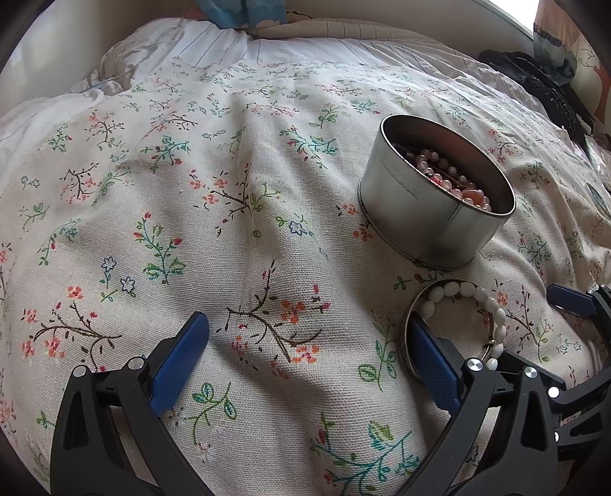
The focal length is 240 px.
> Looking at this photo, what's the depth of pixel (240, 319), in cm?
about 10.0 cm
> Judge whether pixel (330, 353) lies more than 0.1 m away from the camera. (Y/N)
N
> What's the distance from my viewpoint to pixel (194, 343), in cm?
about 8.6 cm
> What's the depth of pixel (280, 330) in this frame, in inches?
about 3.6 in
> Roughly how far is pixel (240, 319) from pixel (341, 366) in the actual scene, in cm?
about 4.9 cm
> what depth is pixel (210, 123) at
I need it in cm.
about 20.7 cm
